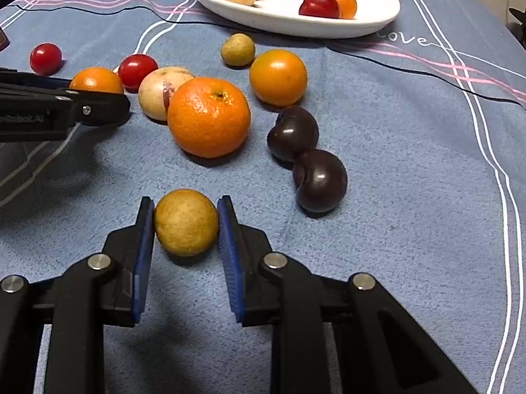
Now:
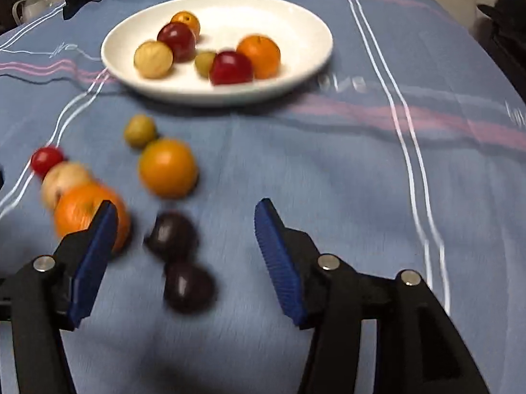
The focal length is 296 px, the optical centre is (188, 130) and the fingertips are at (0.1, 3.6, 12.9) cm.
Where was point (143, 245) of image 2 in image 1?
[267, 140]
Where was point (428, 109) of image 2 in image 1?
[480, 71]
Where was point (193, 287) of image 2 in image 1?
[333, 176]
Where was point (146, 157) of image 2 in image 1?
[258, 65]
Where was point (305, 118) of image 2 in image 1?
[384, 59]
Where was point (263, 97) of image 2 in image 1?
[348, 34]
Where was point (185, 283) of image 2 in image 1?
[323, 170]
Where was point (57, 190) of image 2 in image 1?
[165, 86]
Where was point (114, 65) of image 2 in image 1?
out of view
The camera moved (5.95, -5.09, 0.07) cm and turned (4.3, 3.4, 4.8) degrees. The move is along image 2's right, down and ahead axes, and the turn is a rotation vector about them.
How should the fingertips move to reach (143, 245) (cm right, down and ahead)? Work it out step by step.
Same point in image 1: (267, 140)
Lens distortion: small
Corrected for the turn = (267, 140) rotated by (-4.3, -3.4, -4.8) degrees = (250, 156)
Parallax in x = 250 - 143 = 107 px
Pixels from centre = 250 - 188 = 62 px
Depth = (focal length * move right - pixels from centre * move ahead) / parallax = (296 * 5.95 - 62 * 0.07) / 107 = (1761.2 - 4.34) / 107 = 1756.86 / 107 = 16.4 cm
Right of the camera ~ -2.6 cm
Down from the camera ~ 6.8 cm
From the fingertips = (right, down, depth) - fingertips = (-2.6, 6.8, 16.4) - (0.1, 3.6, 12.9) = (-2.7, 3.2, 3.5) cm
Would closing now pinch that exact spot? no
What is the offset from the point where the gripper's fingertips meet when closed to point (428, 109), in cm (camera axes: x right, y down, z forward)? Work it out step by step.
Same point in image 1: (480, 71)
Lens distortion: too large to triangulate
Depth by eye ~ 20.3 cm
Right of the camera ~ 21.9 cm
Down from the camera ~ -2.0 cm
From the fingertips = (right, down, depth) - fingertips = (21.9, -2.0, 20.3) - (0.1, 3.6, 12.9) = (21.8, -5.6, 7.4) cm
Would closing now pinch that exact spot? no
